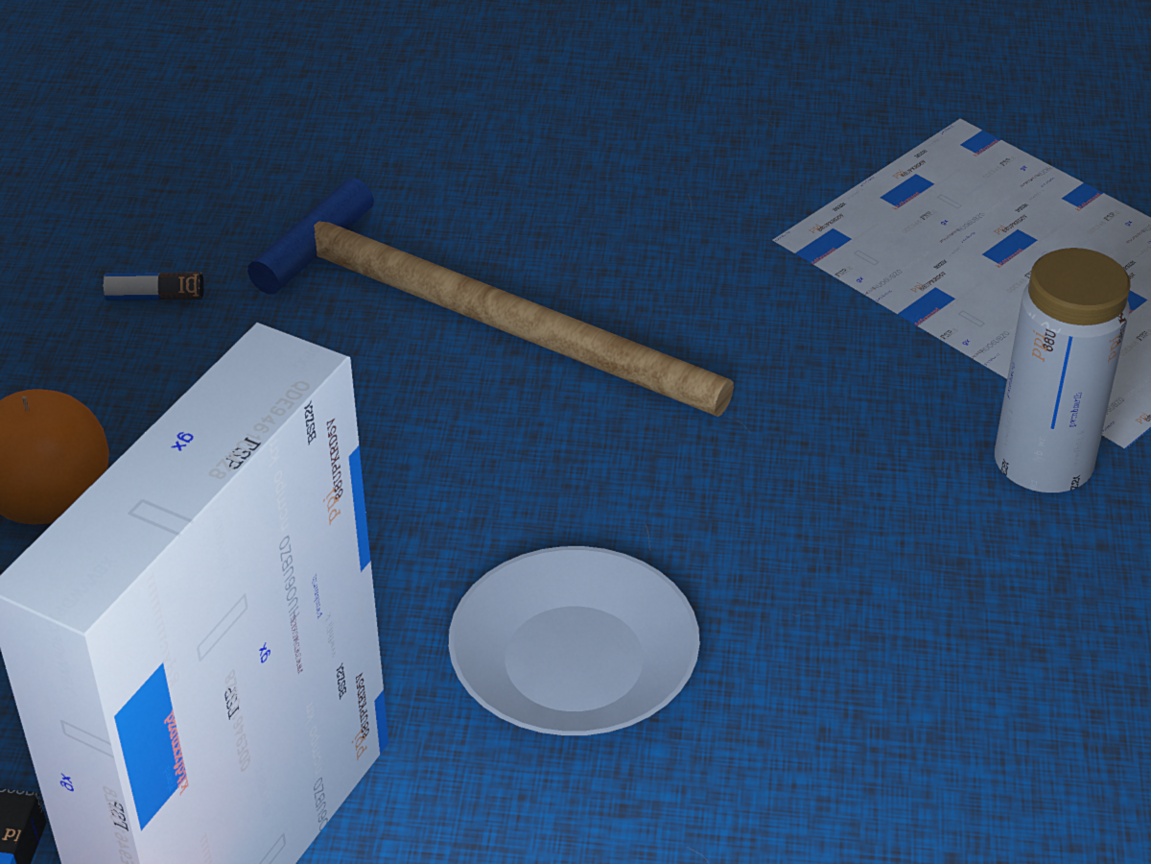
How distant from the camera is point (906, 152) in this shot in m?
1.573

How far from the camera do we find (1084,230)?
1.503 metres

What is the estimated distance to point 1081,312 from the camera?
1.211 meters

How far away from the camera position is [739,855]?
3.668 feet

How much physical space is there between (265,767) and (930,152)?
2.511 feet

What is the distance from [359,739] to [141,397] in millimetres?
349

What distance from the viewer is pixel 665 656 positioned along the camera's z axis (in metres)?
1.203

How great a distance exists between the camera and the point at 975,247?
1.490m

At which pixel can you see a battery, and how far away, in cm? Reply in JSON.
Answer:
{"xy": [153, 286], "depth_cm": 143.9}

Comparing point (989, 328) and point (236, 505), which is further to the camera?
point (989, 328)

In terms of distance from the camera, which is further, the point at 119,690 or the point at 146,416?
the point at 146,416

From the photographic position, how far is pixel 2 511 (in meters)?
1.266

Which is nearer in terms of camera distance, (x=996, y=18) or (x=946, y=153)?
(x=946, y=153)

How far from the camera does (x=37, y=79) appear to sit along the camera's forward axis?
1647mm

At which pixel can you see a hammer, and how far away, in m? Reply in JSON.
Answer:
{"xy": [475, 300], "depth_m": 1.417}

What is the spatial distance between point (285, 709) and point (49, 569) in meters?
0.194

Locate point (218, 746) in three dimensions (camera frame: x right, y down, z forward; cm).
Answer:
(-16.6, 14.6, 99.2)

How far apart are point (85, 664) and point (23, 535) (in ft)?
1.445

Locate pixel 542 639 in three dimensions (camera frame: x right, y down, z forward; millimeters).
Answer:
(-19, 119, 1222)
